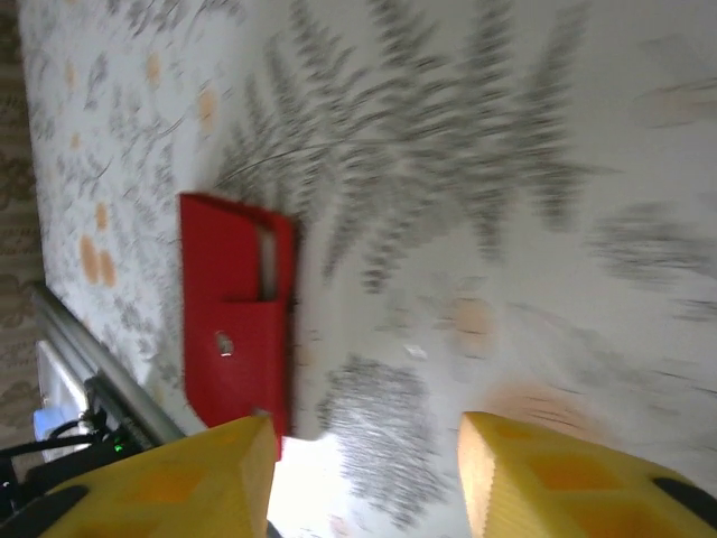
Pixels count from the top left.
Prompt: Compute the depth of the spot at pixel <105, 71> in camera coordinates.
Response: 273 mm.

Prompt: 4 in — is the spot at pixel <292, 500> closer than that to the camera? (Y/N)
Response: N.

